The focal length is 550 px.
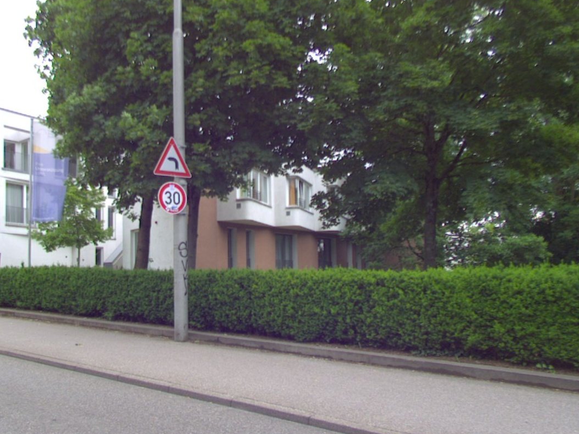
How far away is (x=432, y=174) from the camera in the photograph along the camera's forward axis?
18.4m

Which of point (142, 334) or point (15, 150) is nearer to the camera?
point (142, 334)

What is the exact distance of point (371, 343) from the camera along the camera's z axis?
354 inches

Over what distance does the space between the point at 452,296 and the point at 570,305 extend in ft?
4.59

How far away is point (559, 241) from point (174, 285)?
93.9 ft

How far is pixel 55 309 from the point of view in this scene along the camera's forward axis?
13858mm

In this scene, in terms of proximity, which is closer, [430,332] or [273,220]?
[430,332]

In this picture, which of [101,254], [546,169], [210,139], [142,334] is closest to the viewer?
[142,334]

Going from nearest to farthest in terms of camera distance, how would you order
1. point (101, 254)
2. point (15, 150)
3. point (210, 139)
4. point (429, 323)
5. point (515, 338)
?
point (515, 338) < point (429, 323) < point (210, 139) < point (15, 150) < point (101, 254)

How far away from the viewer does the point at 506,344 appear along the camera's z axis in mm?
7715

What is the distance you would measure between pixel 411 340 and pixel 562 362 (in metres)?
1.87

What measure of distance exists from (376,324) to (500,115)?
6.26 meters

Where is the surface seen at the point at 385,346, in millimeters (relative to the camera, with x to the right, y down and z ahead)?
(1478, 1989, 8891)

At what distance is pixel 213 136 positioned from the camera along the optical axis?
1259 cm

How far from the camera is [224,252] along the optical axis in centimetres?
2709

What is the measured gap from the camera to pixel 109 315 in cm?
1238

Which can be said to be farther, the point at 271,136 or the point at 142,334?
the point at 271,136

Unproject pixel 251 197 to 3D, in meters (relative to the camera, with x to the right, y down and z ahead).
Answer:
(-1.95, -0.96, 27.33)

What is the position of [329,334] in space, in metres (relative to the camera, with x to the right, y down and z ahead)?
(0.65, 1.91, 9.26)

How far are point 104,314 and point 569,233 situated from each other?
29.2 m

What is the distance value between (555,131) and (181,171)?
36.3 feet

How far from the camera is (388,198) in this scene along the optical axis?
44.1 feet

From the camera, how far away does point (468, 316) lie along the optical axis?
8004 millimetres
